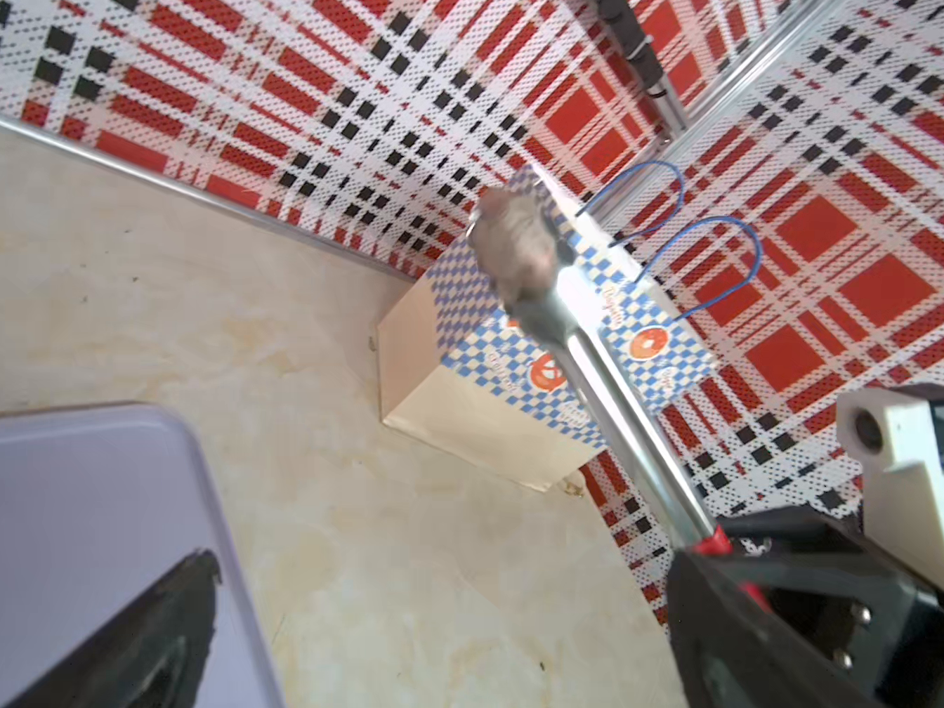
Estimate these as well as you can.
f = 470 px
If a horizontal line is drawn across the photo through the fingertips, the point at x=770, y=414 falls above it.
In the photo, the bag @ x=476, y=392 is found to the right of the gripper.
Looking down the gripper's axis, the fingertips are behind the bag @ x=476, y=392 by 0.347 m.
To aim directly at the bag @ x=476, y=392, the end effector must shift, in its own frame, down.
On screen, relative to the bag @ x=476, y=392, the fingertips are lower.
